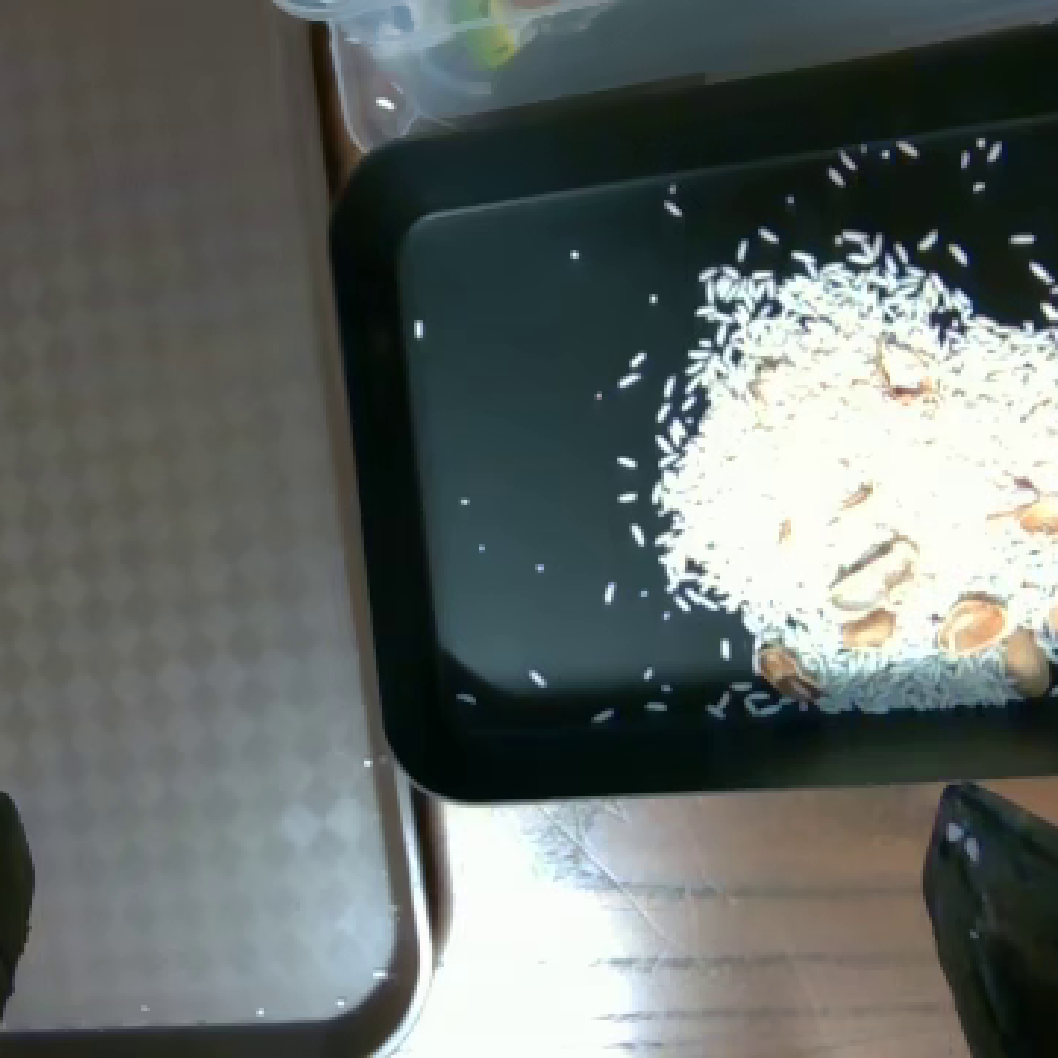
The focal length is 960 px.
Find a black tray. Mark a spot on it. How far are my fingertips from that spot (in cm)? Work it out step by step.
Where the fingertips would meet: at (456, 875), depth ≈ 9.5 cm
Black tray: at (483, 424), depth ≈ 29.9 cm
Forward = object depth - fingertip depth = 29.9 - 9.5 = 20.4 cm
Right of the fingertips ≈ 0.8 cm
Down from the fingertips ≈ -6.6 cm
Total distance = sqrt(forward^2 + right^2 + down^2) = sqrt(20.4^2 + 0.8^2 + (-6.6)^2) = 21.5 cm
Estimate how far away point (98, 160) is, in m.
0.318
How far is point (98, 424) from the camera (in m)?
0.323
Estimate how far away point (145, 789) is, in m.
0.326
